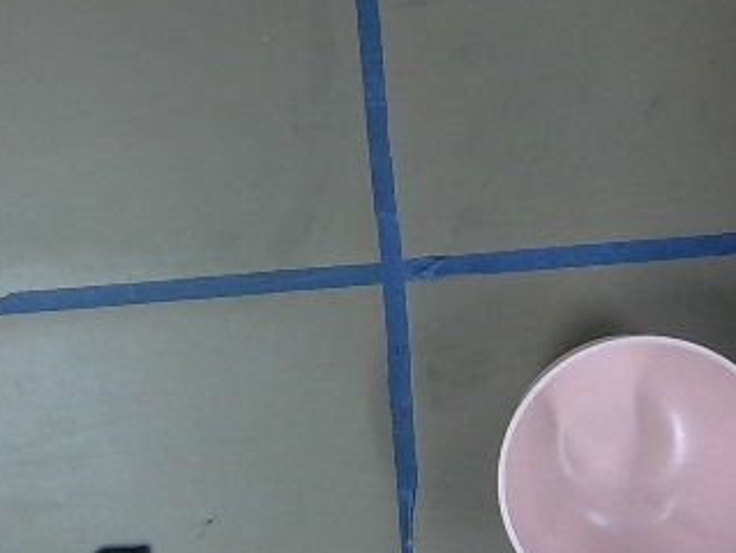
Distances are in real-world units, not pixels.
Pixel column 633, row 397 and pixel column 707, row 362 sit about 4.8 cm from each other.
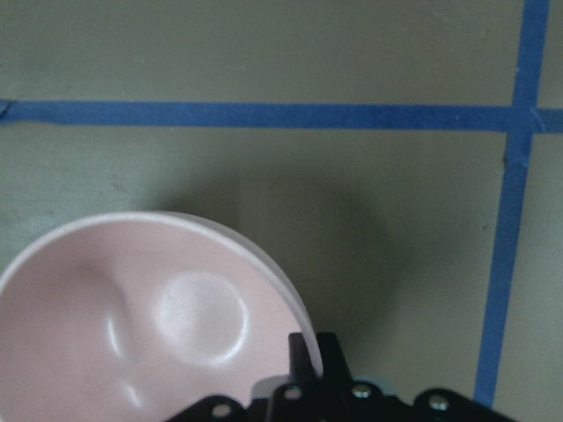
Pixel column 58, row 309 and pixel column 67, row 88 sit about 9.1 cm from each other.
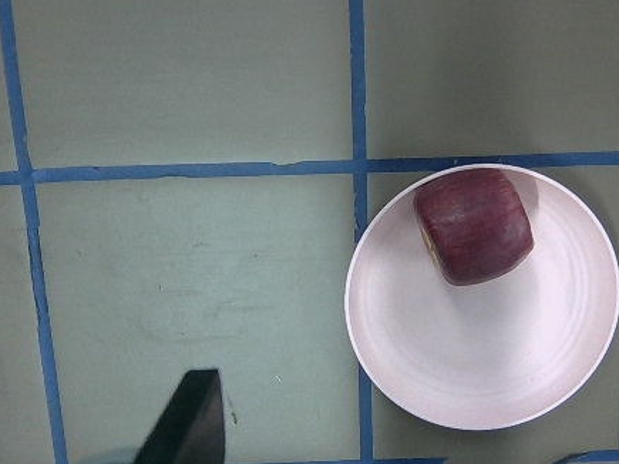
Pixel column 475, row 64 and pixel column 318, row 251 sit about 17.5 cm from each other.
